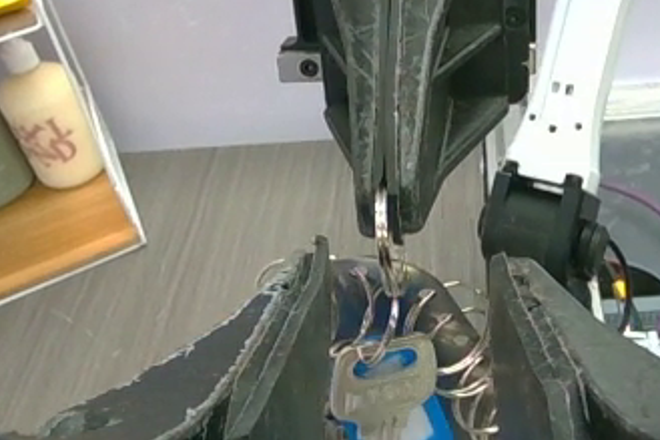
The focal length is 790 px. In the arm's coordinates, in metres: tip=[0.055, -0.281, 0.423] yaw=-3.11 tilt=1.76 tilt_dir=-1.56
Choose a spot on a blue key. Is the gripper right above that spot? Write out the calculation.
Blue key: at (390, 424)
Spot straight below the gripper: (429, 362)
Error right in the picture ≈ -0.010 m
Error up in the picture ≈ -0.005 m
Picture right, in the arm's axes = (cos(yaw), sin(yaw)) = (cos(-3.11), sin(-3.11)) = (-1.000, -0.032)
Picture up, in the arm's axes = (-sin(yaw), cos(yaw)) = (0.032, -1.000)
Move = error right · picture right + error up · picture up = -0.010 · (-1.000, -0.032) + (-0.005) · (0.032, -1.000) = (0.010, 0.005) m
Goal = tip + move = (0.055, -0.281) + (0.010, 0.005) = (0.065, -0.276) m
Length of the move = √(0.010² + 0.005²) = 0.011 m
Lined up (within 0.02 m)? 0.011 < 0.02, so yes
